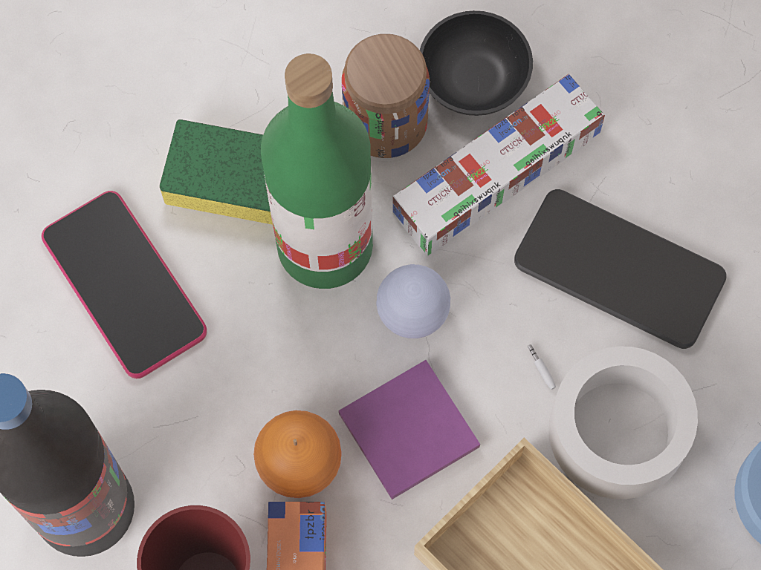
Q: From the camera's point of view, which is nearer: the ball at column 413, row 301 or the bottle at column 60, row 471?
A: The bottle.
Q: i need the depth for the surface at column 360, row 214
A: 1.28 meters.
Q: Depth reading at the surface at column 36, row 364?
A: 1.37 meters.
